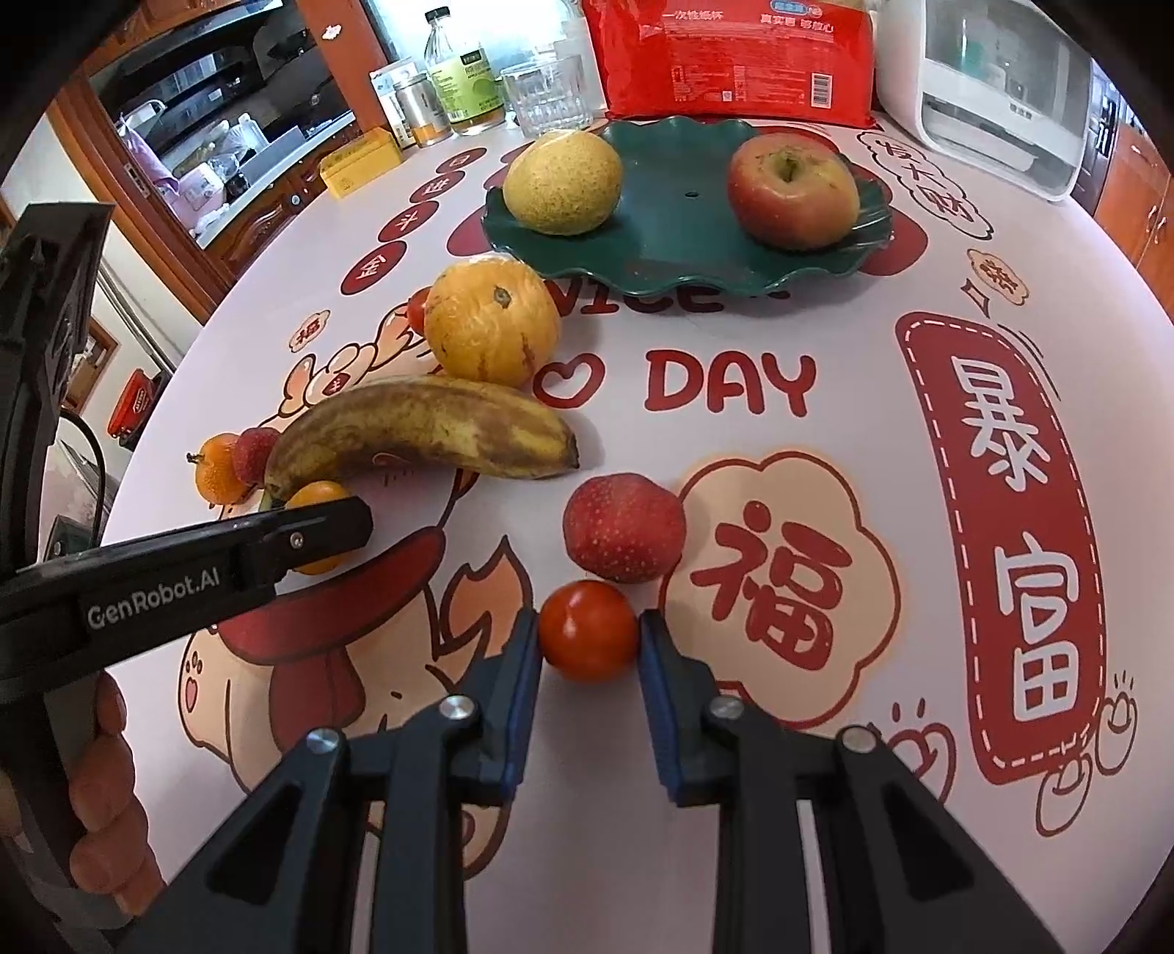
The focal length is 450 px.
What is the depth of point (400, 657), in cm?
14.3
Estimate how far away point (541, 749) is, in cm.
12.2
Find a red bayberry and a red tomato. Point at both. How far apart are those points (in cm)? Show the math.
Red bayberry: at (624, 528), depth ≈ 11.5 cm
Red tomato: at (588, 629), depth ≈ 10.9 cm
Difference in the image plane ≈ 2.7 cm
Depth difference = 11.5 − 10.9 = 0.6 cm
Straight-line distance = √(difference in the image plane² + depth difference²) = √(2.7² + 0.6²) = 2.8 cm
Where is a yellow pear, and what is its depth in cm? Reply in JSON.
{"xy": [563, 183], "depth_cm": 18.2}
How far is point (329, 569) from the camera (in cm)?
15.9
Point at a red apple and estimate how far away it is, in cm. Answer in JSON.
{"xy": [793, 191], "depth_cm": 14.8}
